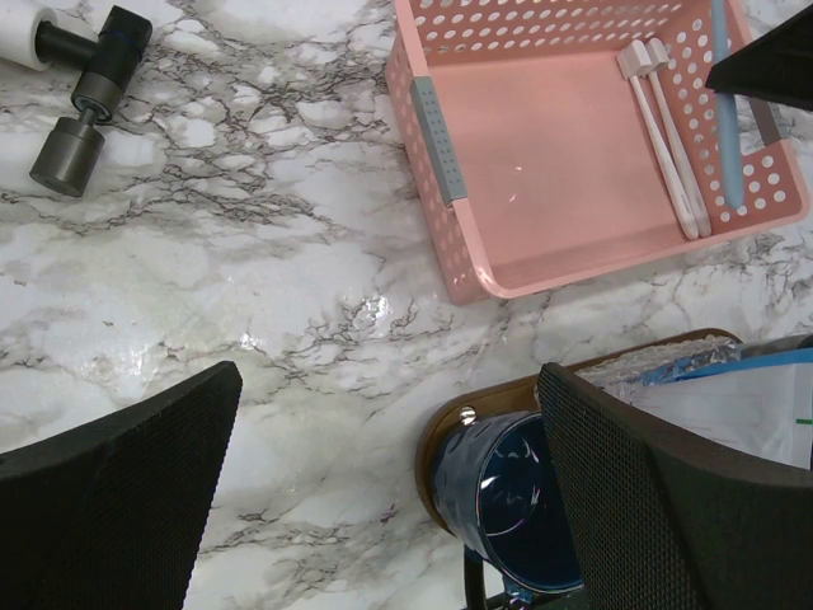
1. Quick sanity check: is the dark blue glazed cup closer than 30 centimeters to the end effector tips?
Yes
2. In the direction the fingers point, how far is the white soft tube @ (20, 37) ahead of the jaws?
23.0 centimeters
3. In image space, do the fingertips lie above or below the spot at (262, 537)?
Above
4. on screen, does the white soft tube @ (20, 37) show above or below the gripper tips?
Above
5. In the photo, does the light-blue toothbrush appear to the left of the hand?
No
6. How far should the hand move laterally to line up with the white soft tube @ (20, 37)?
22.3 centimeters to the left
